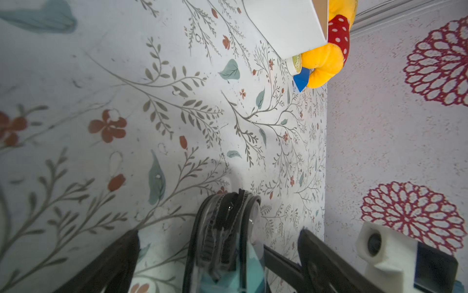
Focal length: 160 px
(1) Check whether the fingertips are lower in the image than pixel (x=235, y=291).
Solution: no
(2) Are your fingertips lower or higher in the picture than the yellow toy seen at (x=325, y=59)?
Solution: lower
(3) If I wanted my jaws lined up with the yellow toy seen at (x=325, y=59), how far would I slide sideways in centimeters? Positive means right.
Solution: 18.6
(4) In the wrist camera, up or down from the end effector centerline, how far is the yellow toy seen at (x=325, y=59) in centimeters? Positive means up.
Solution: 8.4
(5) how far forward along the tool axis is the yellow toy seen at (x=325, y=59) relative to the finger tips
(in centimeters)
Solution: 26.4
